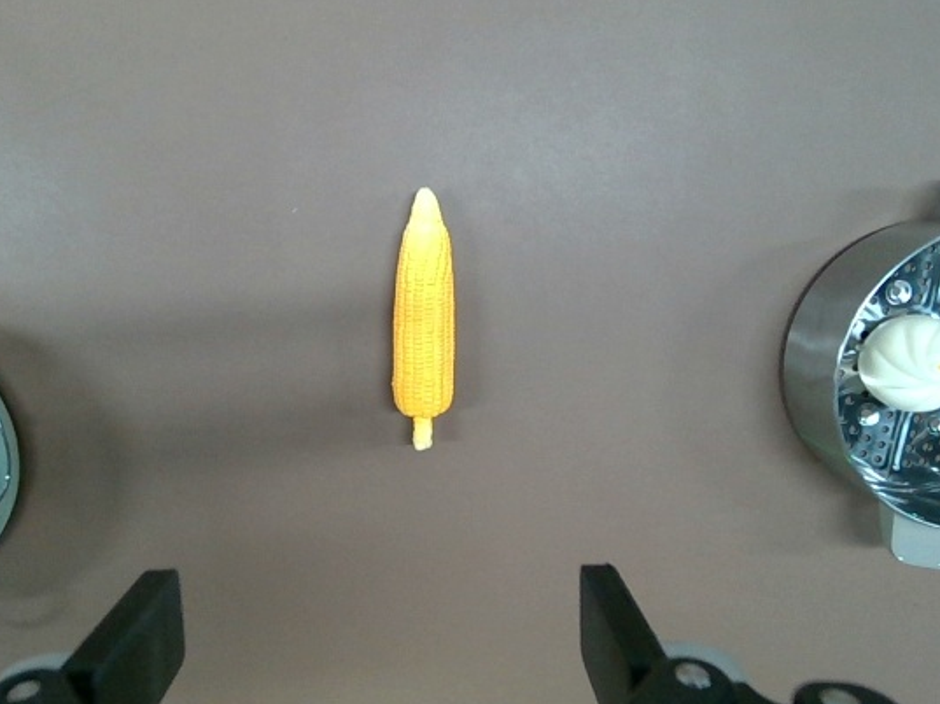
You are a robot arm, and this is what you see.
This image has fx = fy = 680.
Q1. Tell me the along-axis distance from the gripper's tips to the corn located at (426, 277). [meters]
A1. 0.357

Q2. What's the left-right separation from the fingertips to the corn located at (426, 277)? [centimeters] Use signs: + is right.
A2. +1.3

